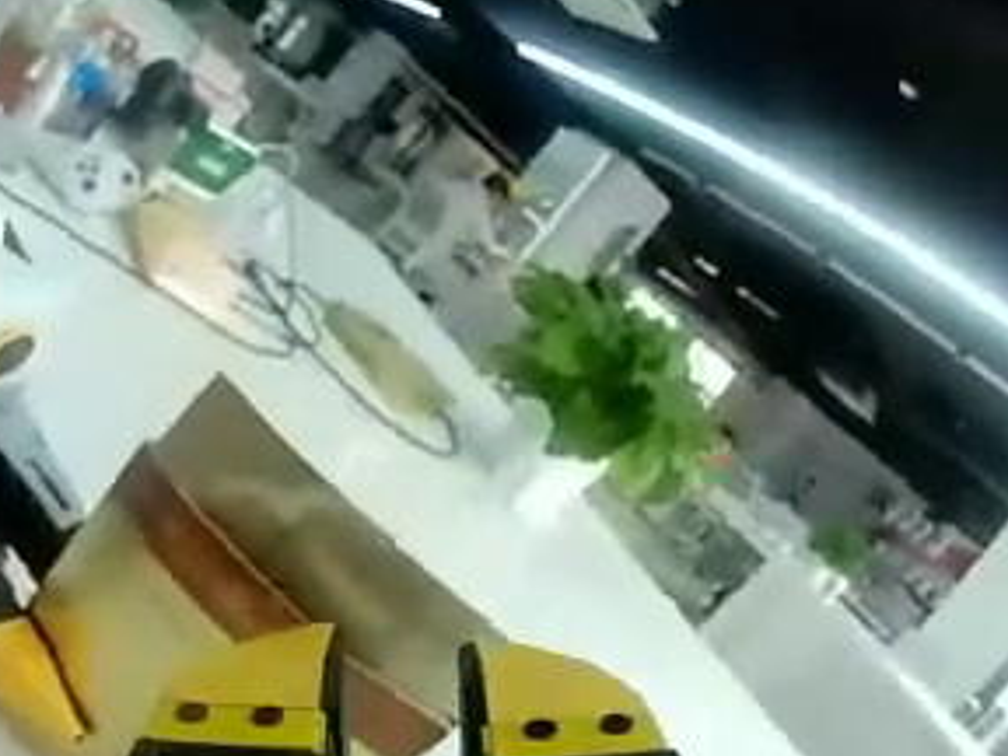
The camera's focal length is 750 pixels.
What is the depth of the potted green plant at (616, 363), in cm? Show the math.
Actual size ≈ 21.1 cm
Endpoints: (562, 457), (646, 312)
Size in the image = sqrt((646 - 562)^2 + (457 - 312)^2) = 168 px
Distance = focal length * actual size / size in the image = 750 * 21.1 / 168 = 94.2 cm
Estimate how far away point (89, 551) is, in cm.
21.1
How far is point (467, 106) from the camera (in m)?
5.744
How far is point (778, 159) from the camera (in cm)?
420.5
